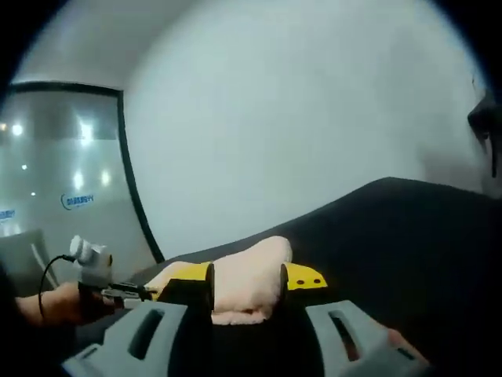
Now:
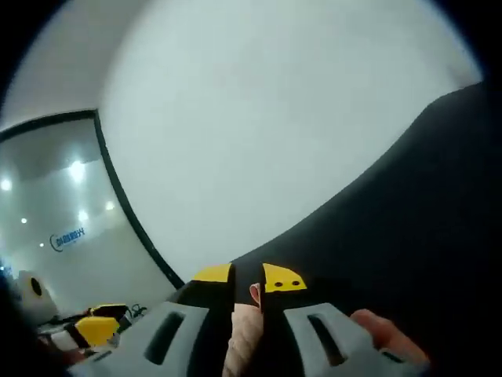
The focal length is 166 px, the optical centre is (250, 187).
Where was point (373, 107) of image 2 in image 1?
[324, 173]
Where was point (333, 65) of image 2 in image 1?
[307, 137]
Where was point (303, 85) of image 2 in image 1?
[281, 146]
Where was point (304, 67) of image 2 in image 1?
[287, 133]
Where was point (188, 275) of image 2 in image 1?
[170, 252]
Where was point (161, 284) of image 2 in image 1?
[145, 257]
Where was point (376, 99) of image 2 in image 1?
[328, 168]
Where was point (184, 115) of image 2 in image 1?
[199, 137]
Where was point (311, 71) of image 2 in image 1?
[290, 137]
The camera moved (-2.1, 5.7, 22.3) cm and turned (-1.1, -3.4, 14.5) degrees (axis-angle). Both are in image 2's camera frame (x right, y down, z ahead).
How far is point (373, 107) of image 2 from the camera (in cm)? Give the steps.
In image 1: (324, 173)
Lens distortion: too large to triangulate
Depth ≈ 25.3 cm
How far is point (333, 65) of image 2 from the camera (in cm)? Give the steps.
In image 1: (307, 137)
Lens distortion: too large to triangulate
Depth ≈ 26.1 cm
